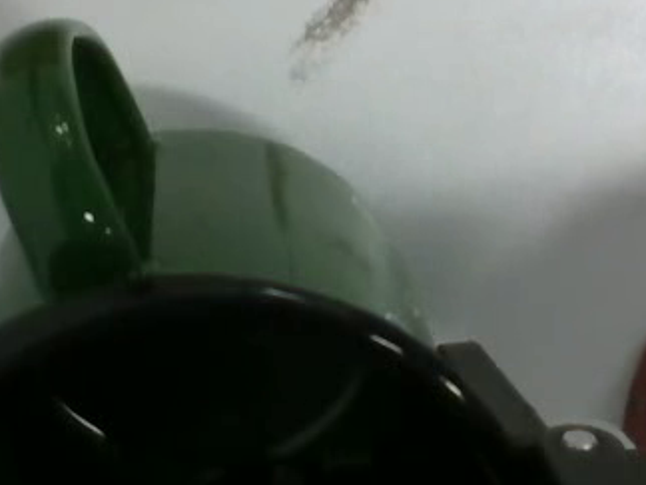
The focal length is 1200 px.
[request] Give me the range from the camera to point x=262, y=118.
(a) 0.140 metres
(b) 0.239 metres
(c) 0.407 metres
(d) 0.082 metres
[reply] b
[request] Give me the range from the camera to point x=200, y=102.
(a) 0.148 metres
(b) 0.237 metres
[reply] b
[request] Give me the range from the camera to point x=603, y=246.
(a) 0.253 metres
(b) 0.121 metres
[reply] a
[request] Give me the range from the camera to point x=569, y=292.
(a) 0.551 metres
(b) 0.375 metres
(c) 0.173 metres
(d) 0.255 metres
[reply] d
